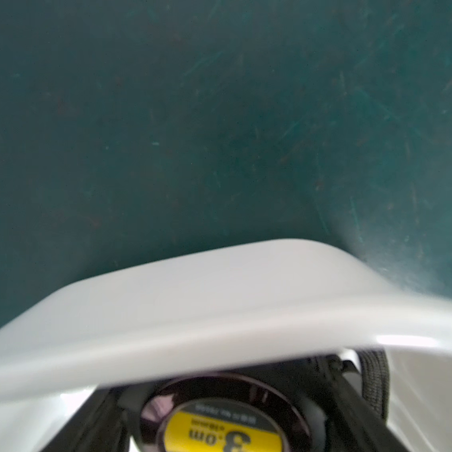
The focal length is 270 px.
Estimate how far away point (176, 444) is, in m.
0.063
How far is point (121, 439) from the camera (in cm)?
7.4
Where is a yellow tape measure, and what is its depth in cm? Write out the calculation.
Pixel: (223, 438)
Opposite edges: (162, 437), (281, 437)
Size in pixels = 281 - 162 = 119 px
Actual size ≈ 3.0 cm
Depth = focal length · actual size / size in pixels = 270 · 3.0 / 119 = 6.8 cm
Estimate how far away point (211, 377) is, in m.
0.065
